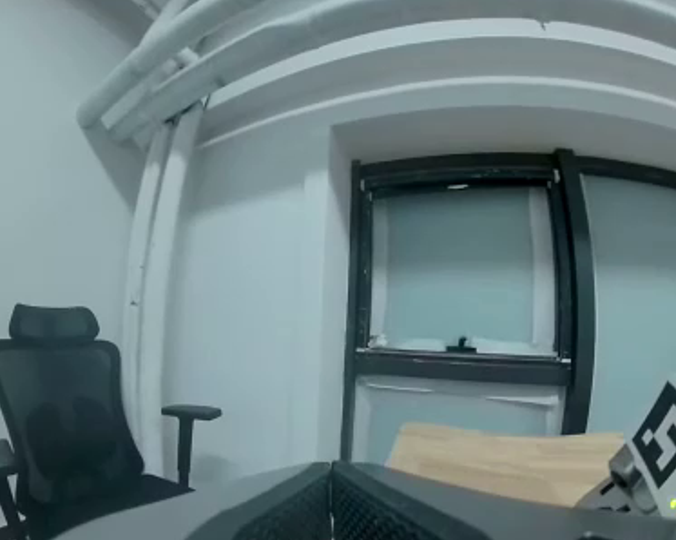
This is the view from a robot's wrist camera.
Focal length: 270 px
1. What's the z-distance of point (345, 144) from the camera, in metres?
1.19 metres
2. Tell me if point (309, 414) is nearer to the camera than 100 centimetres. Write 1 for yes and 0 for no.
1
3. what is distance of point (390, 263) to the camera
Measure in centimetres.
124 centimetres
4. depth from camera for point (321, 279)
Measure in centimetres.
92 centimetres
